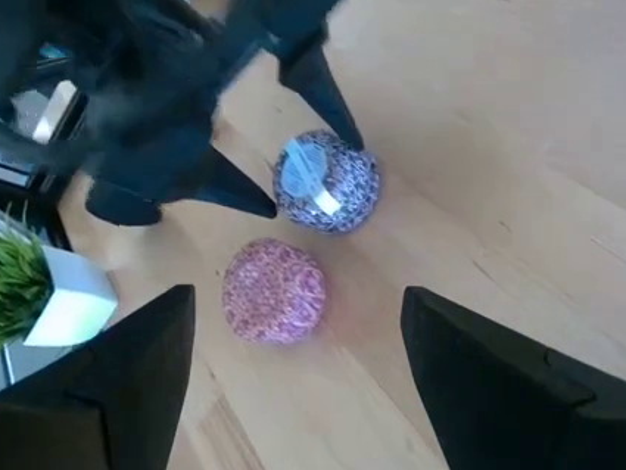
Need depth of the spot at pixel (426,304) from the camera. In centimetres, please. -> 9.8 cm
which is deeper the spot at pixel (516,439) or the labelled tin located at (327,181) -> the labelled tin located at (327,181)
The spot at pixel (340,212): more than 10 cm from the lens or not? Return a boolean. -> true
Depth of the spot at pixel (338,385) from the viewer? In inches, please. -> 11.1 in
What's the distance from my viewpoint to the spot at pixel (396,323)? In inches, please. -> 10.6 in
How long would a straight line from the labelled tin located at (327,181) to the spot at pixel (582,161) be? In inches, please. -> 4.8 in
